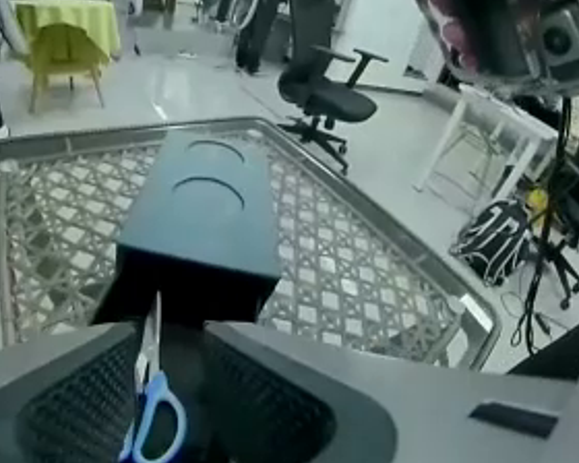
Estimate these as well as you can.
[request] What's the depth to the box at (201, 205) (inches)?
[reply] 12.6 in.
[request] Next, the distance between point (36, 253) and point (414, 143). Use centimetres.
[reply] About 318.7 cm.
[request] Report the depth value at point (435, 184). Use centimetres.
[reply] Maybe 243.6 cm.
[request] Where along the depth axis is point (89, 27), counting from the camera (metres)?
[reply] 1.213 m or so.
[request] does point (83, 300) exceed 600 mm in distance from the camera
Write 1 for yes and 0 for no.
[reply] 0
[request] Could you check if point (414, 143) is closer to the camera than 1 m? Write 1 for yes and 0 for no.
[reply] 0
